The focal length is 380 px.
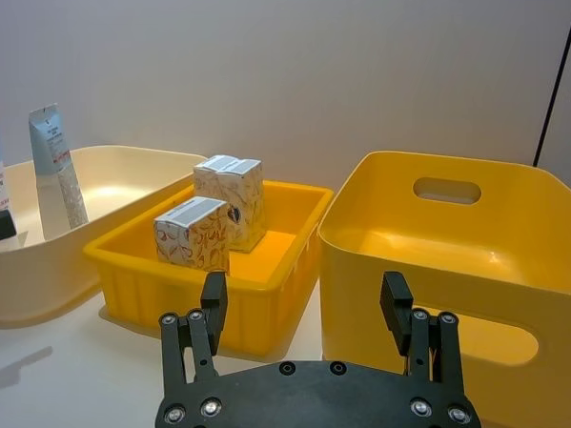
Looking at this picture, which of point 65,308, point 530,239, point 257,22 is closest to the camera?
point 65,308

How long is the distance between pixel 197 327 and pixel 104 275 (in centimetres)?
22.1

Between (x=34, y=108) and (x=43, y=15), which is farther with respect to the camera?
(x=34, y=108)

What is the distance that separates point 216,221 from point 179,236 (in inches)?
1.65

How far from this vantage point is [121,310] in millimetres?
337

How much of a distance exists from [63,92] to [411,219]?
61.0 cm

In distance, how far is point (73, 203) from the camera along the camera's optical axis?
16.04 inches

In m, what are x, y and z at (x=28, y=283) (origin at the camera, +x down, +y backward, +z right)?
(0.060, -0.317, -0.221)

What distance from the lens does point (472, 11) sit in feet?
1.322

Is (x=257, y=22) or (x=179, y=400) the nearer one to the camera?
(x=179, y=400)

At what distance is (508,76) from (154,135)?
0.501 meters

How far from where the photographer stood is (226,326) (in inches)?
11.96

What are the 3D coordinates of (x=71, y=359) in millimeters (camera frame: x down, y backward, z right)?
(118, -300, -173)

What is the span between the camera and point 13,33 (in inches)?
24.58

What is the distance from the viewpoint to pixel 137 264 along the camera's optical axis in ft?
0.989

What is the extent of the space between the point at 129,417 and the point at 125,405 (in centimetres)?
1.2

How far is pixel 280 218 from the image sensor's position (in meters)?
0.506

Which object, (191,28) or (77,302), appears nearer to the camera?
(77,302)

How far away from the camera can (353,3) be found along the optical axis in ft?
1.441

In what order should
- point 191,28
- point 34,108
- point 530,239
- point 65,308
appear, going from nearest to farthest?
point 65,308, point 530,239, point 191,28, point 34,108

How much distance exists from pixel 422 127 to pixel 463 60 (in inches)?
3.36

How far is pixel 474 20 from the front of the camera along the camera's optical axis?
0.405 metres

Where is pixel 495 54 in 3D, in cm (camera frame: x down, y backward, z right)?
(-17.6, -41.1, 23.2)
